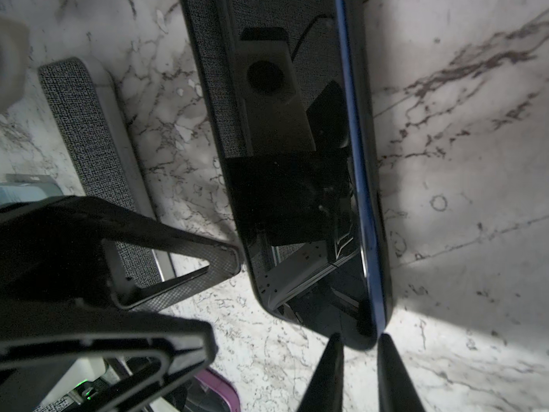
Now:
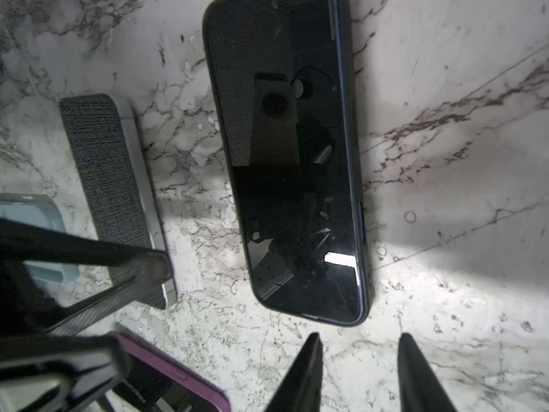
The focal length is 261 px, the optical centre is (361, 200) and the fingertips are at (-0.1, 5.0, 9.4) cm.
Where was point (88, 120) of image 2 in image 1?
[67, 90]
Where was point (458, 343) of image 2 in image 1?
[499, 365]
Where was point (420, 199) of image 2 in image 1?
[453, 180]
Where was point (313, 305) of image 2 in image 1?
[317, 308]
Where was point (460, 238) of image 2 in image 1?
[511, 232]
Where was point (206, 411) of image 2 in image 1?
[214, 400]
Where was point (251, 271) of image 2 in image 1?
[249, 262]
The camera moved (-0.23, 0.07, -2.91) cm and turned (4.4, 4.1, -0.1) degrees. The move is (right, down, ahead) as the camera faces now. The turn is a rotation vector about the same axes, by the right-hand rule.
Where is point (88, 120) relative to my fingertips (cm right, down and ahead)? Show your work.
In image 1: (67, 90)
Lens distortion: small
With the camera's turn undone = (67, 90) rotated by (-4.4, -4.1, 0.1) degrees = (31, 104)
Parallax in x = 31 - 88 = -57 px
Pixels from centre = 31 - 361 = -330 px
Depth = (focal length × move right - pixels from centre × move ahead) / parallax = (261 × (-0.23) - (-330) × (-2.91)) / (-57) = (-60.03 - 960.3) / (-57) = -1020.33 / (-57) = 17.9 cm
Right of the camera ≈ -18.8 cm
Down from the camera ≈ -5.2 cm
From the fingertips = (right, down, depth) - fingertips = (-18.8, -5.2, 17.9) - (-0.1, 5.0, 9.4) = (-18.7, -10.2, 8.5) cm
Would the fingertips close on that exact spot? no
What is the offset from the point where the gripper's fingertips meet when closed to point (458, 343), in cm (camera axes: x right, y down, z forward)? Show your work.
In image 1: (499, 365)
Lens distortion: small
With the camera's turn undone = (499, 365) rotated by (-4.4, -4.1, 0.1) degrees = (482, 388)
Parallax in y = 388 - 343 = 45 px
Pixels from centre = 388 - 200 = 188 px
Depth = (focal length × move down - pixels from centre × move ahead) / parallax = (261 × 0.07 - 188 × (-2.91)) / 45 = (18.27 - (-547.08)) / 45 = 565.35 / 45 = 12.6 cm
Right of the camera ≈ 4.7 cm
Down from the camera ≈ 6.5 cm
From the fingertips = (right, down, depth) - fingertips = (4.7, 6.5, 12.6) - (-0.1, 5.0, 9.4) = (4.8, 1.5, 3.2) cm
Would the fingertips close on that exact spot? no
